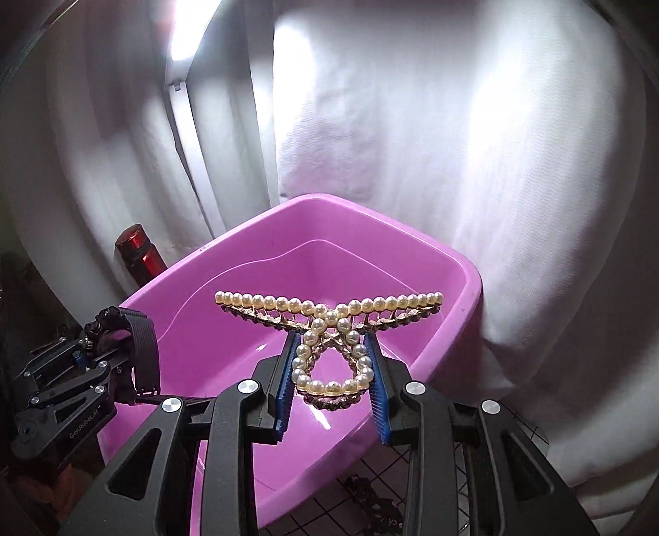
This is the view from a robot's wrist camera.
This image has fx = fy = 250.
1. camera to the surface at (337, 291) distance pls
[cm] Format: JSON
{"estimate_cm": 39.0}
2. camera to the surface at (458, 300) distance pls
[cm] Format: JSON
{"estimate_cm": 18.3}
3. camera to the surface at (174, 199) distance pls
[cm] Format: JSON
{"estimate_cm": 38.8}
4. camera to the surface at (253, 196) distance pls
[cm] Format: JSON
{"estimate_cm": 48.5}
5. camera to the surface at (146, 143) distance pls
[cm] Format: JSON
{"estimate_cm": 30.0}
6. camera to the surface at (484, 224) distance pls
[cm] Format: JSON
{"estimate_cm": 17.6}
